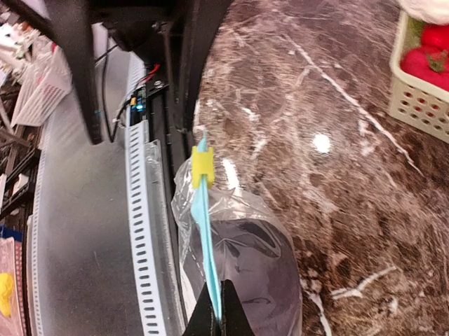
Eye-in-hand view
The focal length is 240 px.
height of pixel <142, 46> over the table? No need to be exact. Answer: It's 6 centimetres up.
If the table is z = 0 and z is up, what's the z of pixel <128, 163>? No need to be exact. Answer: Its height is 0 centimetres.
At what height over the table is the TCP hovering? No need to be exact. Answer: I'd estimate 15 centimetres.
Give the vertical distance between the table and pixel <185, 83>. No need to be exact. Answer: It's 18 centimetres up.
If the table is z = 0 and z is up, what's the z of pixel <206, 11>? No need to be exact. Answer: It's 20 centimetres up.
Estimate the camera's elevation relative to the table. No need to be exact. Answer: It's 25 centimetres up.
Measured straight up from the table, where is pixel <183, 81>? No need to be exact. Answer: Its height is 18 centimetres.
